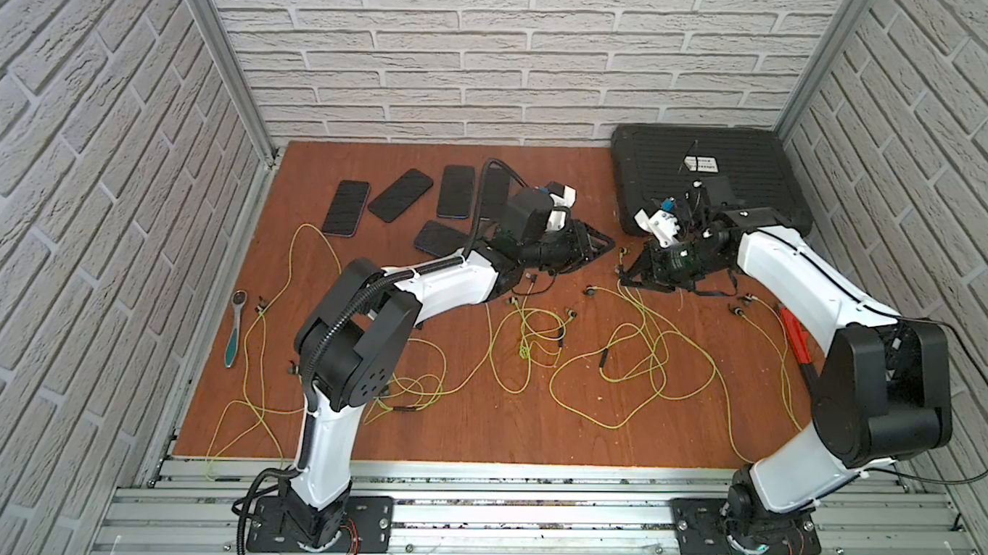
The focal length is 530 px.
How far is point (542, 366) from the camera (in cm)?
90.3
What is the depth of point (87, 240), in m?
0.706
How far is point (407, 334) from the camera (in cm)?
53.1
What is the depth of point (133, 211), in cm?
80.1
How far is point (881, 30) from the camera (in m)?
0.920
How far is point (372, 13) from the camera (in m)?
1.006
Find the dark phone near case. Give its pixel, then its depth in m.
(495, 182), 1.186 m
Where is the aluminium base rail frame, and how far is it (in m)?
(479, 545), 0.748 m
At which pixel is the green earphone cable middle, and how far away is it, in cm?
(527, 335), 93.0 cm
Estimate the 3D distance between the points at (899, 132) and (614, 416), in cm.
66.7
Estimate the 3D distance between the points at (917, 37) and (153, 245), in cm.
127.0
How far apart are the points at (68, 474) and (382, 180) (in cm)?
71.0
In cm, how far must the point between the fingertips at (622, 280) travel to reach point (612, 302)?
12.6
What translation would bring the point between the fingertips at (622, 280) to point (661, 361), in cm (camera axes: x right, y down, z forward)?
7.6, 14.6, 3.8
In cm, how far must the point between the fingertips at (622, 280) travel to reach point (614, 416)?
22.3
